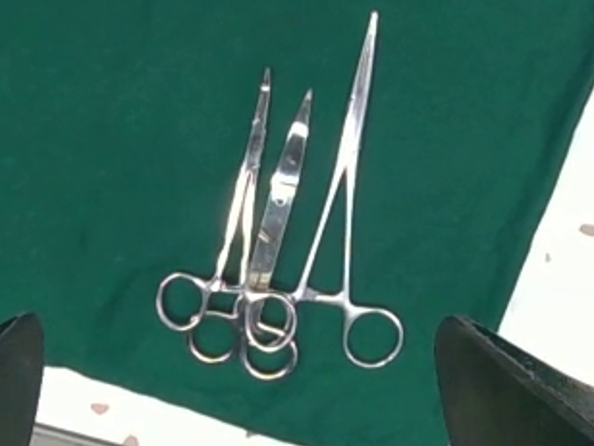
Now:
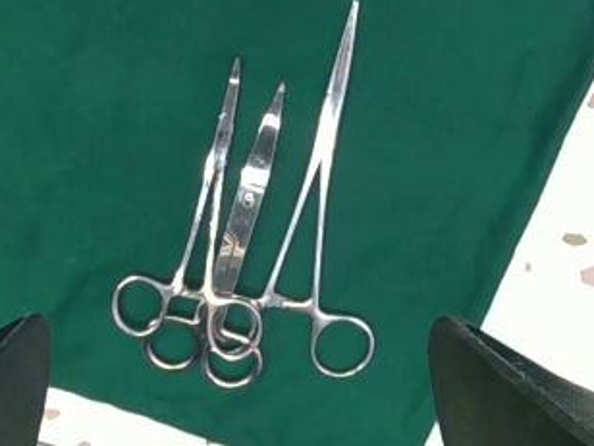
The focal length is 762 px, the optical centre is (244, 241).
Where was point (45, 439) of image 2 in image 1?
[93, 433]
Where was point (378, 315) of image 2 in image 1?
[406, 306]
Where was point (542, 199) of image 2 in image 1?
[556, 191]
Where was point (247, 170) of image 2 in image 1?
[279, 173]
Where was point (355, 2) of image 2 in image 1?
[375, 13]
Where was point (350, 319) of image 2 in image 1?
[379, 311]
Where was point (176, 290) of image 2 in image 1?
[215, 286]
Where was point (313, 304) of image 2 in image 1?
[344, 297]
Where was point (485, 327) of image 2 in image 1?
[509, 317]
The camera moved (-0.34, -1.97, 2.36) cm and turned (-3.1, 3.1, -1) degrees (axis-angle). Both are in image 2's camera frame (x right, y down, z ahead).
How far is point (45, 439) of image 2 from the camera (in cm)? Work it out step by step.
Match in image 1: (93, 433)
Lens distortion: small
With the camera's turn undone = (93, 433) rotated by (3.1, -3.1, 1) degrees = (49, 389)
Disparity in y = 389 - 439 = -50 px
Pixels from centre = 389 - 241 = 148 px
Depth = (focal length * move down - pixels from centre * move ahead) / disparity = (762 * (-1.97) - 148 * 2.36) / (-50) = (-1501.14 - 349.28) / (-50) = -1850.42 / (-50) = 37.0 cm
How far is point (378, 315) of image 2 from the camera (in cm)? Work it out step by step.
Match in image 1: (406, 306)
Lens distortion: small
With the camera's turn undone = (406, 306) rotated by (3.1, -3.1, 1) degrees = (362, 267)
Disparity in y = 267 - 315 = -48 px
Pixels from centre = 267 - 241 = 26 px
Depth = (focal length * move down - pixels from centre * move ahead) / disparity = (762 * (-1.97) - 26 * 2.36) / (-48) = (-1501.14 - 61.36) / (-48) = -1562.5 / (-48) = 32.6 cm
